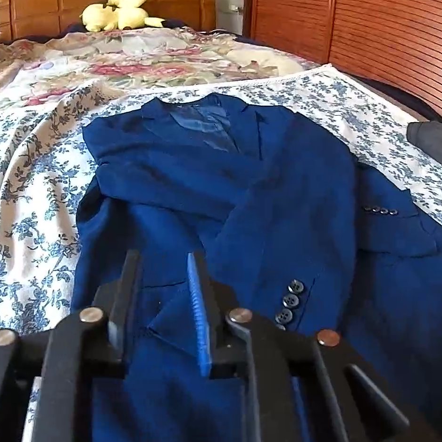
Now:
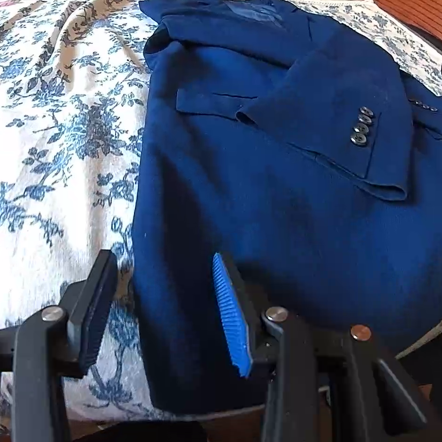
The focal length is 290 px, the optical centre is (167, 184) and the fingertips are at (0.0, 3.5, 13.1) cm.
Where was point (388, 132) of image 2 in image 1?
[318, 300]
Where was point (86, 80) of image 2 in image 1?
[23, 261]
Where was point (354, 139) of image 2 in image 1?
[278, 319]
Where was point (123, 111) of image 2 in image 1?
[53, 313]
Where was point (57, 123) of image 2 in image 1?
out of view
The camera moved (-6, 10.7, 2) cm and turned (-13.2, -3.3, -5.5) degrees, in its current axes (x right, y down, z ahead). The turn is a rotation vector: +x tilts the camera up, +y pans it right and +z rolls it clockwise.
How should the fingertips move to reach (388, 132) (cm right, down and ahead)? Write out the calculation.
Same point in image 1: (318, 300)
Lens distortion: too large to triangulate
Estimated depth ~ 18.7 cm
Right of the camera ~ 18.5 cm
Down from the camera ~ -4.4 cm
From the fingertips = (right, down, depth) - fingertips = (18.5, -4.4, 18.7) - (0.0, 3.5, 13.1) = (18.5, -7.9, 5.6) cm
Between the fingers? no
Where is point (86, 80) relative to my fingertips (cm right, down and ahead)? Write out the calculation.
Same point in image 1: (23, 261)
Lens distortion: too large to triangulate
Estimated depth ~ 27.6 cm
Right of the camera ~ -8.3 cm
Down from the camera ~ -10.6 cm
From the fingertips = (right, down, depth) - fingertips = (-8.3, -10.6, 27.6) - (0.0, 3.5, 13.1) = (-8.3, -14.1, 14.5) cm
Between the fingers? no
